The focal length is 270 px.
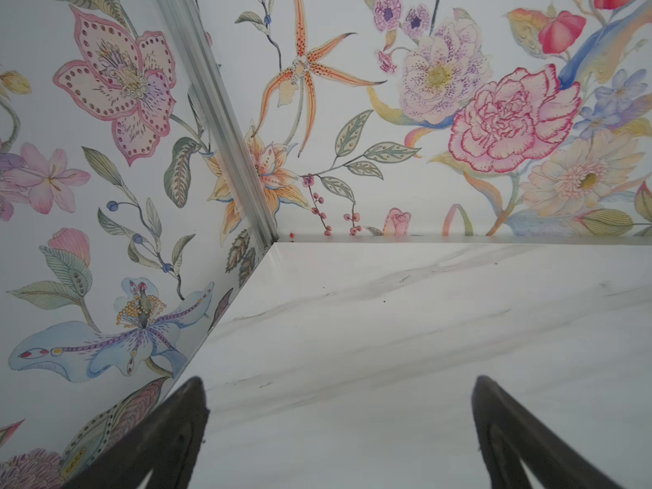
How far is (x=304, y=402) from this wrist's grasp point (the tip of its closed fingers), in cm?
23.8

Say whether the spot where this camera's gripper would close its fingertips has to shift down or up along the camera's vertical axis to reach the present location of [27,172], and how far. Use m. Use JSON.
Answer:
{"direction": "up", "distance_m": 0.114}

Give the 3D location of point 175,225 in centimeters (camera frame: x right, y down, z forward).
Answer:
(-22.7, -2.7, 42.7)

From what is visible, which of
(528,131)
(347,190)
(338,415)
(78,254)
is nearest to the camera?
(338,415)

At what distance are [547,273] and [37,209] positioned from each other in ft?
1.934

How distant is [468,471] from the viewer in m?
0.225

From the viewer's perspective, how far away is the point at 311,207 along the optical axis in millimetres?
554

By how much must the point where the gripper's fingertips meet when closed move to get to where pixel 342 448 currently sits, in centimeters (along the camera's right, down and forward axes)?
(1.2, 13.0, 16.6)

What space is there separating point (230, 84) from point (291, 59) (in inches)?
4.61

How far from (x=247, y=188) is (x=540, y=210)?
19.98 inches

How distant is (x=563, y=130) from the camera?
357 mm

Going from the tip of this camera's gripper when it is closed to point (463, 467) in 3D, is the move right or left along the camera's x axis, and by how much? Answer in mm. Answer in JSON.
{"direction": "right", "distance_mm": 111}

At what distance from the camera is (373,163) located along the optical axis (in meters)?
0.464

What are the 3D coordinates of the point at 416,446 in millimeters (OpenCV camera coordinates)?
(82, 170, 247)

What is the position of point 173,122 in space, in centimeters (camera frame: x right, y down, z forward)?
(-22.6, -17.2, 41.8)

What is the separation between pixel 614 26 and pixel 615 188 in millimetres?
197

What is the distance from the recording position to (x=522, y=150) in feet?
1.263

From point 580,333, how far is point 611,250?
0.157m

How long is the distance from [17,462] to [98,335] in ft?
0.370

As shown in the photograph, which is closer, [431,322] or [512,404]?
[512,404]

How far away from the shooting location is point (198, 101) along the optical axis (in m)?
0.456

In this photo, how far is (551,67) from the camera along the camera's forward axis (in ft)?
1.074

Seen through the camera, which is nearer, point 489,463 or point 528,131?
point 489,463

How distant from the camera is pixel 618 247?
35.7 cm

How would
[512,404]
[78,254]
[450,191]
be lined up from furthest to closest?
[450,191] → [78,254] → [512,404]

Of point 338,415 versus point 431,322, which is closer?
point 338,415

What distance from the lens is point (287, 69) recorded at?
421 mm
